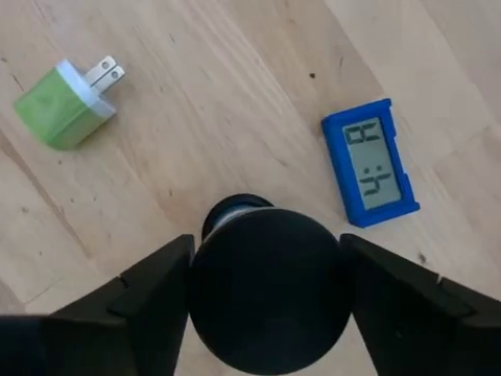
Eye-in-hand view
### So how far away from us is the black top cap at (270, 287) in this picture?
About 9.3 cm.

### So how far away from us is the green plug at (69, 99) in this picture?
About 15.7 cm.

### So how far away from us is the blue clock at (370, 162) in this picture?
About 18.2 cm.

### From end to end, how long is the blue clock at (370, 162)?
About 6.2 cm.

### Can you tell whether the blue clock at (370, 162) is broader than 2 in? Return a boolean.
False

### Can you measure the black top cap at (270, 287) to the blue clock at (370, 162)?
About 11.7 cm.

